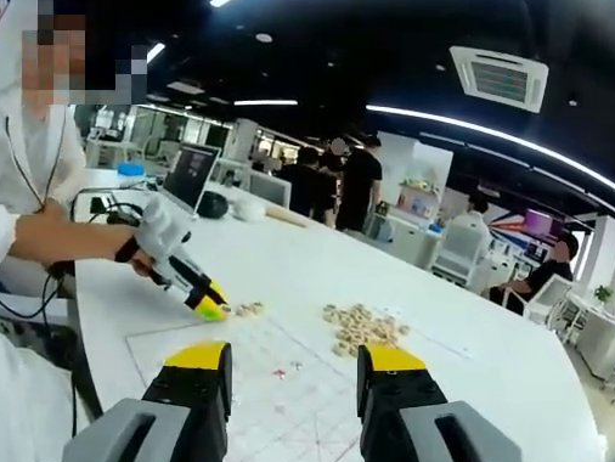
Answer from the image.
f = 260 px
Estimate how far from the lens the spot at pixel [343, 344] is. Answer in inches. 16.4 inches
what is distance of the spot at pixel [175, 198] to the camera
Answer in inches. 35.4 inches
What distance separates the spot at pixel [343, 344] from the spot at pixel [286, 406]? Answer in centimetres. 18.1 centimetres
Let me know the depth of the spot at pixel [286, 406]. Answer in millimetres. 258 millimetres
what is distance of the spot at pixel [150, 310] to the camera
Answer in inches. 13.3 inches
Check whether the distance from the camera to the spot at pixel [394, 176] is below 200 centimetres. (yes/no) no
